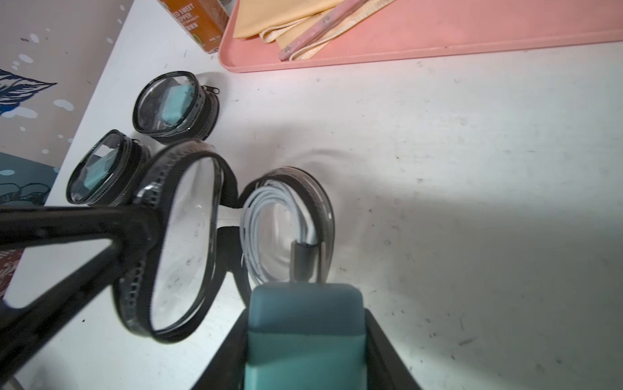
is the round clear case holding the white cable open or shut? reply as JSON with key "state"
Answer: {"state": "open"}
In this image, which is closer: the point at (176, 87) or the point at (304, 321)?
Answer: The point at (304, 321)
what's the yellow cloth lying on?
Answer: the pink tray
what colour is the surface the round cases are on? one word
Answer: white
How far back from the lens is the point at (303, 104), in millimetres? No need to be exact.
Answer: 225 millimeters
What distance separates the point at (429, 166) from the camera, in millimetres? No need to be exact.
Answer: 169 millimeters
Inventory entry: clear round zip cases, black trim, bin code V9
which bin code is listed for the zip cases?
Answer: bin code V9
Is the camera closer to the point at (104, 277) than to the point at (467, 185)? (Y/N)
Answer: Y
